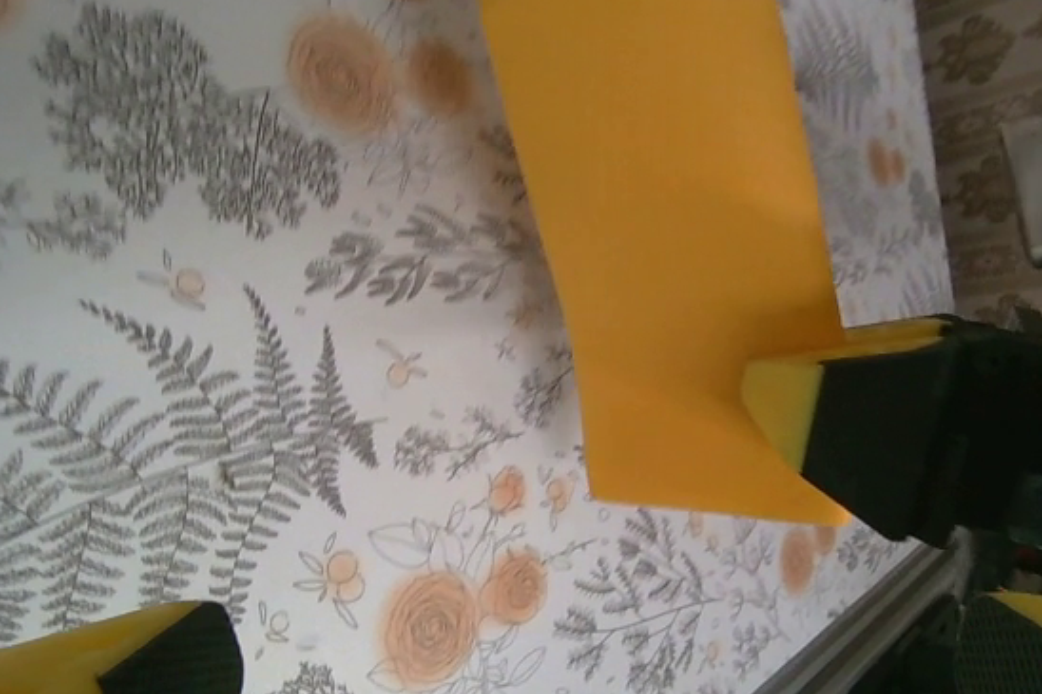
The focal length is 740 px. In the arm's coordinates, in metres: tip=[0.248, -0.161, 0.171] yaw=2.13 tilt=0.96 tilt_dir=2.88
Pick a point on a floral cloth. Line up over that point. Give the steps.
Floral cloth: pixel (272, 379)
Going straight down, the gripper lands at: (174, 548)
Gap right in the image ≈ 0.025 m
Gap up in the image ≈ 0.049 m
Image right, in the arm's axes = (cos(yaw), sin(yaw)) = (cos(2.13), sin(2.13)) = (-0.531, 0.848)
Image up, in the arm's axes = (-sin(yaw), cos(yaw)) = (-0.848, -0.531)
Move = gap right × image right + gap up × image up = 0.025 × (-0.531, 0.848) + 0.049 × (-0.848, -0.531) = (-0.055, -0.005) m
Goal = tip + move = (0.248, -0.161) + (-0.055, -0.005) = (0.193, -0.166) m
Length of the move = √((-0.055)² + (-0.005)²) = 0.055 m
Lined up before the move (within 0.02 m)? 0.055 ≥ 0.02, so no
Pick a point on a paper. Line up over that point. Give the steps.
Paper: pixel (636, 35)
Going straight down, the gripper lands at: (174, 548)
Gap right in the image ≈ 0.091 m
Gap up in the image ≈ 0.152 m
Image right, in the arm's axes = (cos(yaw), sin(yaw)) = (cos(2.13), sin(2.13)) = (-0.531, 0.848)
Image up, in the arm's axes = (-sin(yaw), cos(yaw)) = (-0.848, -0.531)
Move = gap right × image right + gap up × image up = 0.091 × (-0.531, 0.848) + 0.152 × (-0.848, -0.531) = (-0.177, -0.004) m
Goal = tip + move = (0.248, -0.161) + (-0.177, -0.004) = (0.071, -0.165) m
Length of the move = √((-0.177)² + (-0.004)²) = 0.177 m
Lined up before the move (within 0.02 m)? 0.177 ≥ 0.02, so no
